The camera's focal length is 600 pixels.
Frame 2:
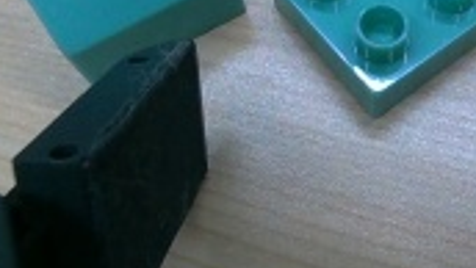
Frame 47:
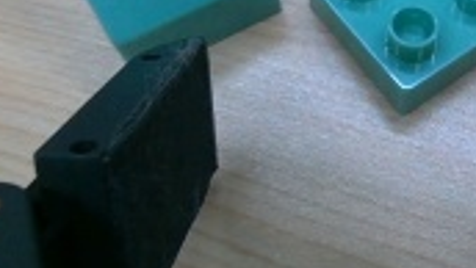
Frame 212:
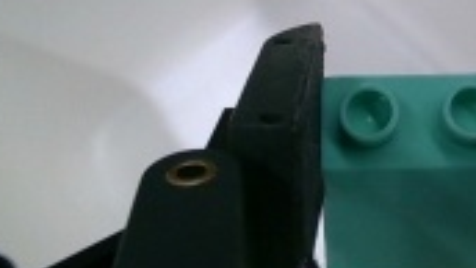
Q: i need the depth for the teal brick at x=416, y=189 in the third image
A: Roughly 9.5 cm.
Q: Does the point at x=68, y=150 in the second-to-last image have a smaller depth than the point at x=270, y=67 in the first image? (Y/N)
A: Y.
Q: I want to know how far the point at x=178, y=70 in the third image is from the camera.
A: Roughly 30.7 cm.
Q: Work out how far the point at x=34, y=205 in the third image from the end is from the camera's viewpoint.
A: Roughly 6.7 cm.
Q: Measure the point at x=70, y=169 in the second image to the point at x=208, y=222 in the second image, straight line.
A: Roughly 4.5 cm.
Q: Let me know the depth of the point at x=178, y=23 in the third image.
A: Roughly 29.6 cm.
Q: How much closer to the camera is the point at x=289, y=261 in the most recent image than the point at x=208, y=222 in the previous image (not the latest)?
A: 2.7 cm.
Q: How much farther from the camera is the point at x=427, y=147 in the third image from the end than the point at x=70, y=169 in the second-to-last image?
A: 3.5 cm.
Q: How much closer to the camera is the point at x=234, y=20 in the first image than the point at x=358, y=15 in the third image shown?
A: 17.6 cm.
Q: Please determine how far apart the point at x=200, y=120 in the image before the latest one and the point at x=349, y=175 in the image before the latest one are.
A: Roughly 3.1 cm.
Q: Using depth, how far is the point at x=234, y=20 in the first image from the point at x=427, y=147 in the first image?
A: Roughly 4.4 cm.
